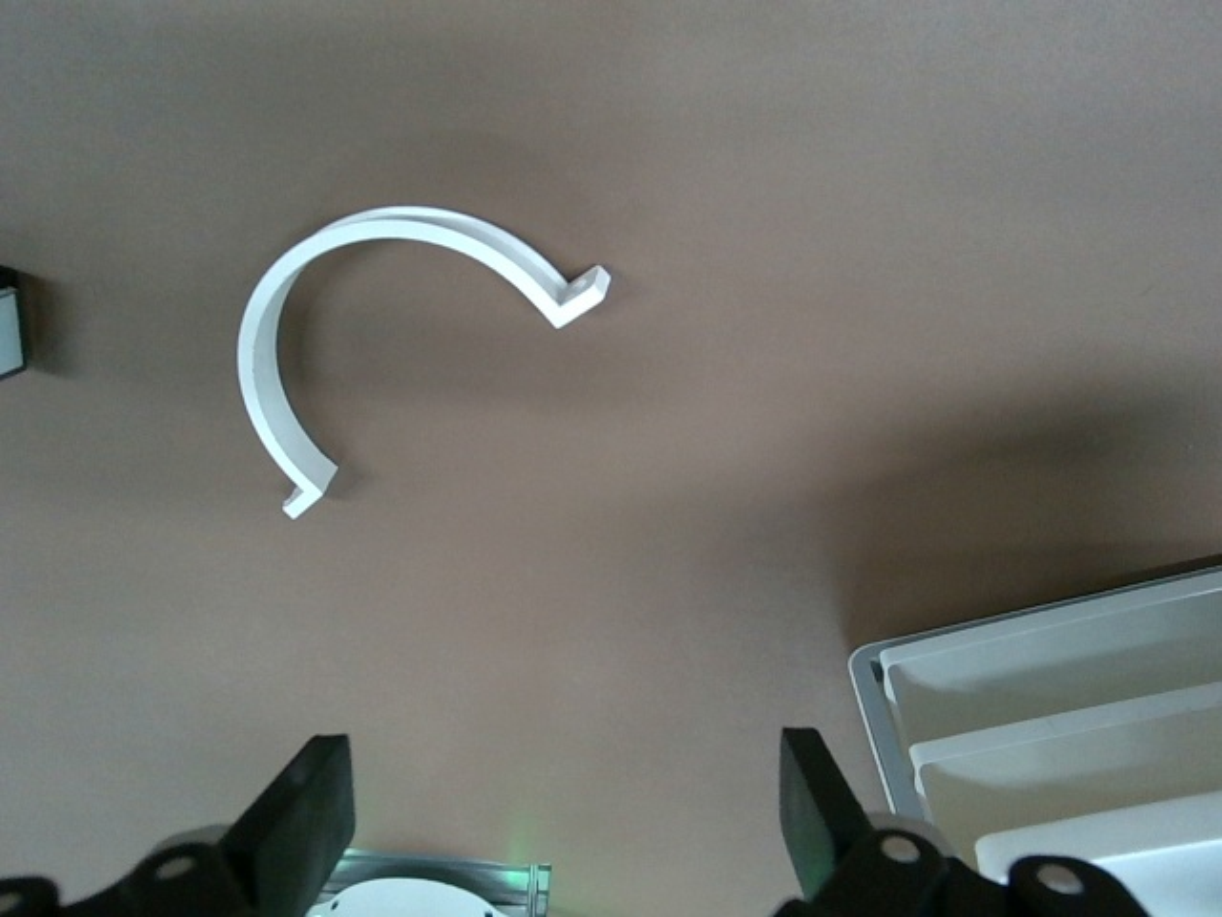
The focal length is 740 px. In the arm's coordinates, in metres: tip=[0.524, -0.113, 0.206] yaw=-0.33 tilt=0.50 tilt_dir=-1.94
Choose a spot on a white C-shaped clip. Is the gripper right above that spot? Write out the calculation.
White C-shaped clip: at (562, 300)
Where the gripper would land: (602, 345)
Offset right in the image ≈ -0.015 m
Offset up in the image ≈ 0.030 m
Image right, in the arm's axes = (cos(yaw), sin(yaw)) = (cos(-0.33), sin(-0.33)) = (0.946, -0.324)
Image up, in the arm's axes = (-sin(yaw), cos(yaw)) = (0.324, 0.946)
Move = offset right × image right + offset up × image up = -0.015 × (0.946, -0.324) + 0.030 × (0.324, 0.946) = (-0.004, 0.033) m
New position = tip + move = (0.524, -0.113) + (-0.004, 0.033) = (0.520, -0.080) m
Distance to move = √((-0.004)² + 0.033²) = 0.033 m
Lined up (within 0.02 m)? 0.033 ≥ 0.02, so no
